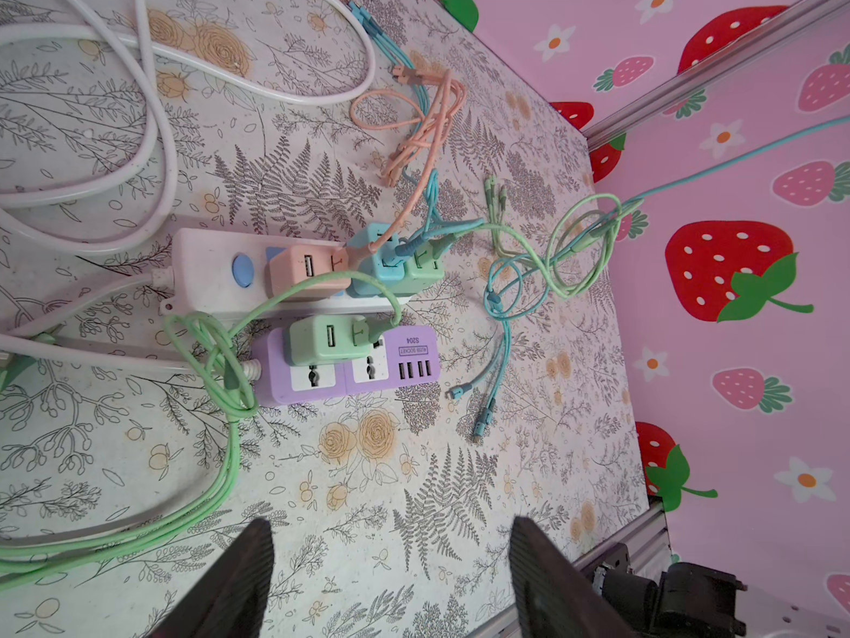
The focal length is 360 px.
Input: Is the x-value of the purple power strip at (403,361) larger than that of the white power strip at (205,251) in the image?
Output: yes
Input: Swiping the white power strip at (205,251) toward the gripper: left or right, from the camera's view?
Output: right
